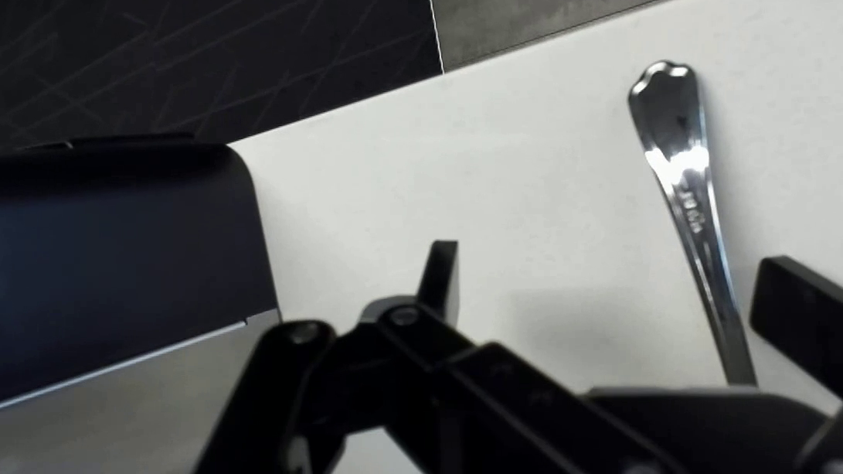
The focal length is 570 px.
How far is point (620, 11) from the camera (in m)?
1.078
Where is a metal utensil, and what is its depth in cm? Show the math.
Pixel: (699, 227)
Endpoints: (656, 62), (720, 360)
Size in pixels = √((720 − 656)² + (360 − 62)²) = 305 px
Real size ≈ 8.6 cm
Depth = focal length × real size ÷ size in pixels = 570 × 8.6 ÷ 305 = 16.1 cm
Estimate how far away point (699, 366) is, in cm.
16.8
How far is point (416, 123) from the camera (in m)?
0.212
